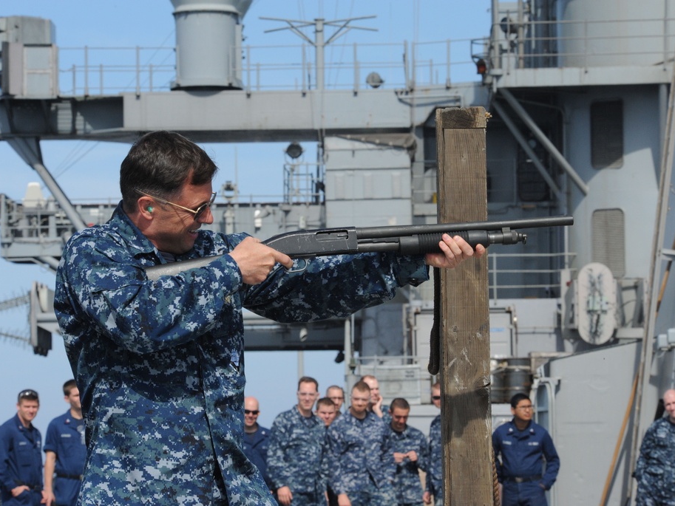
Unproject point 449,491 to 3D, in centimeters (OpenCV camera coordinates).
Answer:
(42, 89, 748)

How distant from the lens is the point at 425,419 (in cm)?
3222

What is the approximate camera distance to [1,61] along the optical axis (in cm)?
3981

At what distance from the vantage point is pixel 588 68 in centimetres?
3544

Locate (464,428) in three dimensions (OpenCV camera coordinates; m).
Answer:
(0.47, 0.65, 7.48)

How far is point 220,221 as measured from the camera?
41.9 meters

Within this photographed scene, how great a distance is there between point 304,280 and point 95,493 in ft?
4.03

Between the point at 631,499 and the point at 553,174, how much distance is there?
16.2 metres

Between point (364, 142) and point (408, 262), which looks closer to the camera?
point (408, 262)

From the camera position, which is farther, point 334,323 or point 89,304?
point 334,323

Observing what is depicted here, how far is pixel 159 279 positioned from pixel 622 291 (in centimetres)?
3085

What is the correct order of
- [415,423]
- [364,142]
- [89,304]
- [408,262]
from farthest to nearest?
[364,142], [415,423], [408,262], [89,304]

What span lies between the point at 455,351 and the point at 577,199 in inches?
1195

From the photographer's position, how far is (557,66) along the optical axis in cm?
3828

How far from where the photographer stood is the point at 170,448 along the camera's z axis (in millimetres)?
5753

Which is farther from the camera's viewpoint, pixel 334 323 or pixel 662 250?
pixel 334 323

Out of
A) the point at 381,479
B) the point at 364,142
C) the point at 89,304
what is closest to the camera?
the point at 89,304

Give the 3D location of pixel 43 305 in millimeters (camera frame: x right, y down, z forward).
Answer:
(-6075, 1086, 41628)

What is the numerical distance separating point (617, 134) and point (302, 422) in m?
17.5

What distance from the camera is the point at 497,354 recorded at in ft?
116

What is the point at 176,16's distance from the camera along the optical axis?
4057 centimetres

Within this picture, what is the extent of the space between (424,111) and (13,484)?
71.3 feet

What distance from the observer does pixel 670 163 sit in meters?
22.5
